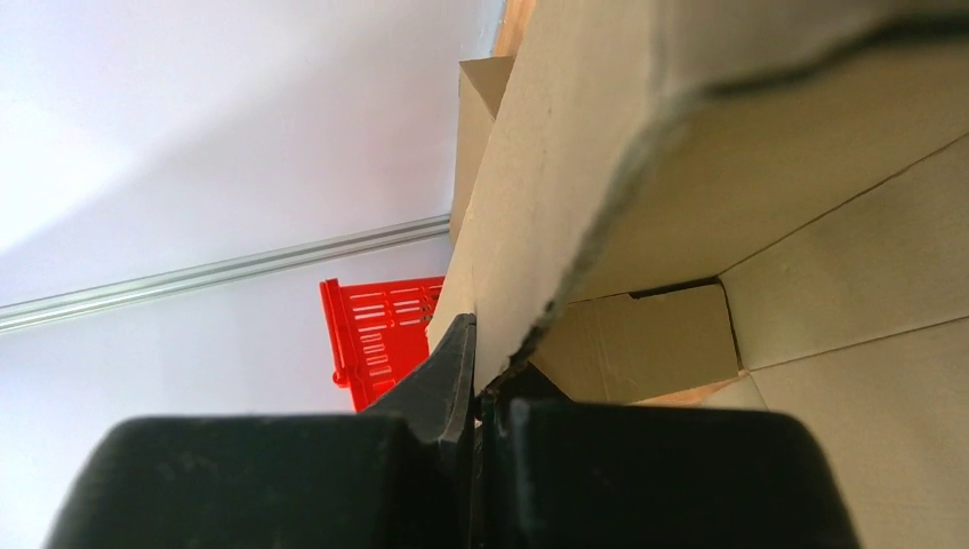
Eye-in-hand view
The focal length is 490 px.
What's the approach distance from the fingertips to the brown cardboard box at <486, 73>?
35.8 cm along the approach axis.
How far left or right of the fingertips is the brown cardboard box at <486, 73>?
Roughly 1.1 cm to the right for the brown cardboard box at <486, 73>.
